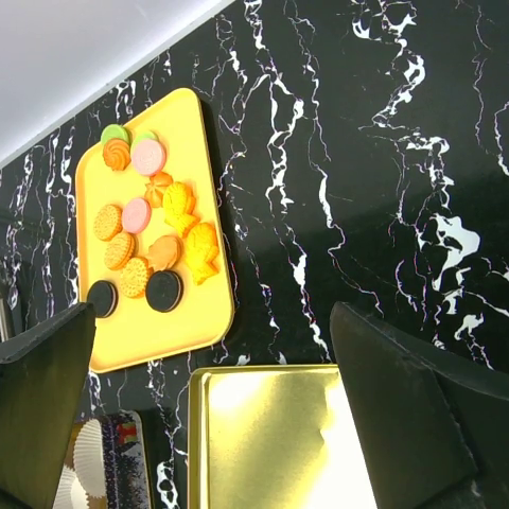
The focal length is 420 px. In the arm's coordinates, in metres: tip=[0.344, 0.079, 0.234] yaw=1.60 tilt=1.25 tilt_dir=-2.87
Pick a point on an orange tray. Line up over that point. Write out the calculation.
Orange tray: pixel (138, 334)
Spot straight below the gripper: (382, 352)
Gap right in the image ≈ -0.262 m
Gap up in the image ≈ 0.035 m
Image right, in the arm's axes = (cos(yaw), sin(yaw)) = (cos(1.60), sin(1.60)) = (-0.029, 1.000)
Image up, in the arm's axes = (-sin(yaw), cos(yaw)) = (-1.000, -0.029)
Move = gap right * image right + gap up * image up = -0.262 * (-0.029, 1.000) + 0.035 * (-1.000, -0.029) = (-0.027, -0.263) m
New position = tip + move = (0.344, 0.079) + (-0.027, -0.263) = (0.317, -0.184) m
Length of the move = sqrt((-0.027)^2 + (-0.263)^2) = 0.264 m
Lined up before the move (within 0.02 m)? 0.264 >= 0.02, so no
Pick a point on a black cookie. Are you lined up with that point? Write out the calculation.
Black cookie: pixel (165, 285)
Spot straight below the gripper: (382, 352)
Gap right in the image ≈ -0.211 m
Gap up in the image ≈ 0.082 m
Image right, in the arm's axes = (cos(yaw), sin(yaw)) = (cos(1.60), sin(1.60)) = (-0.029, 1.000)
Image up, in the arm's axes = (-sin(yaw), cos(yaw)) = (-1.000, -0.029)
Move = gap right * image right + gap up * image up = -0.211 * (-0.029, 1.000) + 0.082 * (-1.000, -0.029) = (-0.076, -0.213) m
New position = tip + move = (0.344, 0.079) + (-0.076, -0.213) = (0.268, -0.134) m
Length of the move = sqrt((-0.076)^2 + (-0.213)^2) = 0.226 m
Lined up (within 0.02 m)? 0.226 >= 0.02, so no
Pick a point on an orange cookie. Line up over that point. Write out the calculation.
Orange cookie: pixel (121, 248)
Spot straight below the gripper: (382, 352)
Gap right in the image ≈ -0.276 m
Gap up in the image ≈ 0.135 m
Image right, in the arm's axes = (cos(yaw), sin(yaw)) = (cos(1.60), sin(1.60)) = (-0.029, 1.000)
Image up, in the arm's axes = (-sin(yaw), cos(yaw)) = (-1.000, -0.029)
Move = gap right * image right + gap up * image up = -0.276 * (-0.029, 1.000) + 0.135 * (-1.000, -0.029) = (-0.127, -0.280) m
New position = tip + move = (0.344, 0.079) + (-0.127, -0.280) = (0.217, -0.201) m
Length of the move = sqrt((-0.127)^2 + (-0.280)^2) = 0.307 m
Lined up before the move (within 0.02 m)? 0.307 >= 0.02, so no
